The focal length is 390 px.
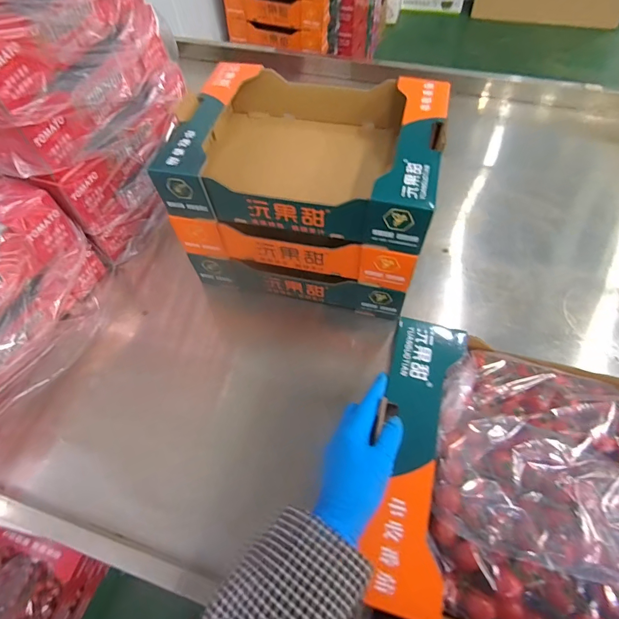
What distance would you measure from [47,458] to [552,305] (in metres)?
0.97

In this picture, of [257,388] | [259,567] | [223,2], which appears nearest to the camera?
[259,567]

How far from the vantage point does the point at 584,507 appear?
1.178 ft

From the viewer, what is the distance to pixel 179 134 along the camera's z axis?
0.58 m

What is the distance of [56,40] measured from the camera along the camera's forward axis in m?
0.60

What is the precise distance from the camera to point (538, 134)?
1392mm

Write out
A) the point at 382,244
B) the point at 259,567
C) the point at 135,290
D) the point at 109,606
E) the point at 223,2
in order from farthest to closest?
the point at 223,2 > the point at 109,606 > the point at 135,290 > the point at 382,244 > the point at 259,567

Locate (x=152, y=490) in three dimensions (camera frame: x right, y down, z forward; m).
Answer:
(-0.237, 0.274, 0.592)

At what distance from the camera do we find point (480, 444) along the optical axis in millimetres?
399

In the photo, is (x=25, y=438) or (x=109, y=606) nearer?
(x=25, y=438)

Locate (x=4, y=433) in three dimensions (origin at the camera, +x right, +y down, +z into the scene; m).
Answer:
(-0.526, 0.214, 0.675)

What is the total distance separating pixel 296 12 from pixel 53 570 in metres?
2.12

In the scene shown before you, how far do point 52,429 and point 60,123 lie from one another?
1.755ft

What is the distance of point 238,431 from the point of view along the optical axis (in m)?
0.65

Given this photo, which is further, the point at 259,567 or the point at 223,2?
the point at 223,2

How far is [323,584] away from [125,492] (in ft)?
1.36

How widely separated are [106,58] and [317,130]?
39.0 centimetres

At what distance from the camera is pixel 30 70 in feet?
1.87

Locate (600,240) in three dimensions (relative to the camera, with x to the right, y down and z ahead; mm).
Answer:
(727, -172, 979)

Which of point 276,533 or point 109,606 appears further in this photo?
point 109,606

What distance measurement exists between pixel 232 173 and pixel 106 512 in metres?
0.56

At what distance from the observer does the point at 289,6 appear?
159.3cm

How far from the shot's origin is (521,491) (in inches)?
14.67
